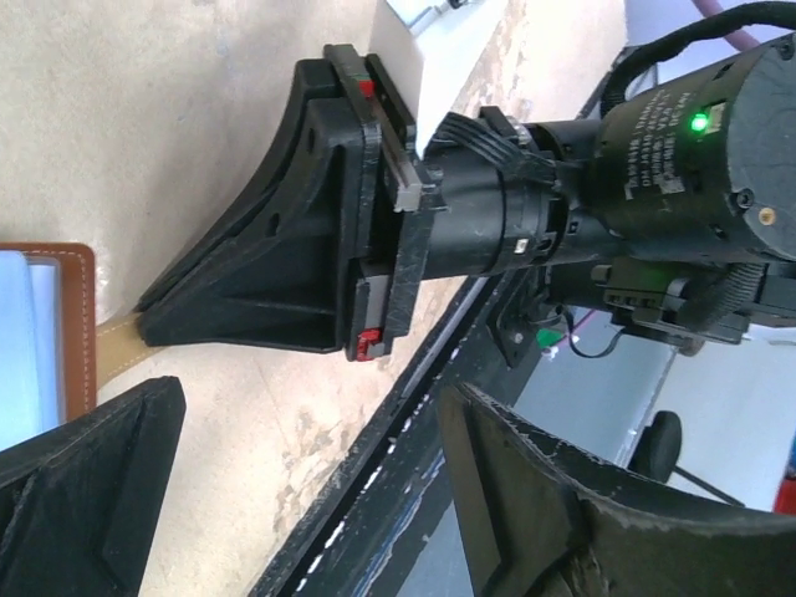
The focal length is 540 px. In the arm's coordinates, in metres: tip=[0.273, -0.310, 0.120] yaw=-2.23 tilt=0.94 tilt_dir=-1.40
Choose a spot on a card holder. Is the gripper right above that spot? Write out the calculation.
Card holder: pixel (82, 326)
Where the gripper would land: (163, 328)
Offset right in the image ≈ -0.035 m
Offset up in the image ≈ 0.009 m
Image right, in the arm's axes = (cos(yaw), sin(yaw)) = (cos(-2.23), sin(-2.23)) = (-0.612, -0.790)
Image up, in the arm's axes = (-sin(yaw), cos(yaw)) = (0.790, -0.612)
Move = offset right · image right + offset up · image up = -0.035 · (-0.612, -0.790) + 0.009 · (0.790, -0.612) = (0.029, 0.022) m
New position = tip + move = (0.273, -0.310) + (0.029, 0.022) = (0.302, -0.288) m
Distance to move = √(0.029² + 0.022²) = 0.036 m
Lined up (within 0.02 m)? 0.036 ≥ 0.02, so no
